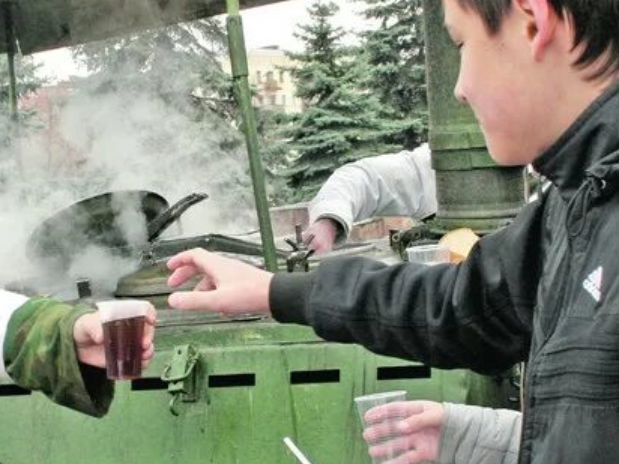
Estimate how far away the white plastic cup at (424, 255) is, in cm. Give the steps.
Edge pixels: (405, 256), (448, 253)
Real size ≈ 12.9 cm
Apparent size = √((448 − 405)² + (256 − 253)²) = 43 px
Focal length ≈ 1190 px
Distance from the camera = focal length × real size ÷ apparent size = 1190 × 12.9 ÷ 43 = 357.0 cm
